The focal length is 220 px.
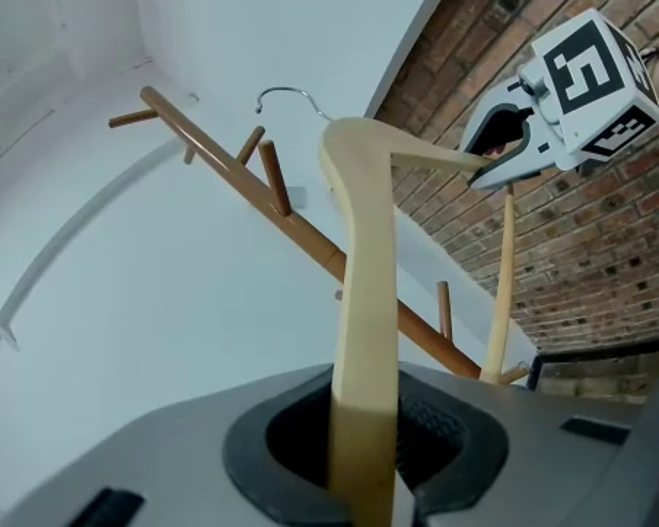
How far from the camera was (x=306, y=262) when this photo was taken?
2.745ft

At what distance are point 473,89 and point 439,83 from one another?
8.8 centimetres

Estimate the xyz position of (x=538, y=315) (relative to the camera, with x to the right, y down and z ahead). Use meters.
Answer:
(0.874, 0.226, 0.682)

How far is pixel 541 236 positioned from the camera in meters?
0.50

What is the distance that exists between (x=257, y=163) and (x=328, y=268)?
2.262 ft

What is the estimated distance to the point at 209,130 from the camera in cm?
82.0

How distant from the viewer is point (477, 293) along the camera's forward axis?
2.698 feet

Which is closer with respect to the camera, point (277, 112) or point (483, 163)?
point (483, 163)

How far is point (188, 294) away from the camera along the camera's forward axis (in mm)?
706

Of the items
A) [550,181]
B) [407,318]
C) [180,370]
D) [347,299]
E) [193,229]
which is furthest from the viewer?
[193,229]

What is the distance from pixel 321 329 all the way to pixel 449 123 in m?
0.77

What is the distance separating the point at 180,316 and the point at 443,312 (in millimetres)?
786

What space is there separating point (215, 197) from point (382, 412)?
0.96 m

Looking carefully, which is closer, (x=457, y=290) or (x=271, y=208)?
(x=271, y=208)

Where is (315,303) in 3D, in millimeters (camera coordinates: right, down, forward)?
(-51, 146, 798)

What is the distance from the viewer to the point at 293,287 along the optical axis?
79.8 centimetres

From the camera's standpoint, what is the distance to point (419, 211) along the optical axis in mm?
785

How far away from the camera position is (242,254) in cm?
79.6

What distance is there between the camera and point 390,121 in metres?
0.60

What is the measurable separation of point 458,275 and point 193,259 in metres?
1.04

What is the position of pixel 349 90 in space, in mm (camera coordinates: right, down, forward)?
(41, -434, 466)

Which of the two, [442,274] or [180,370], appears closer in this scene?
[180,370]

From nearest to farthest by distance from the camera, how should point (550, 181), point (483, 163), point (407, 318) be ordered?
point (483, 163) < point (407, 318) < point (550, 181)
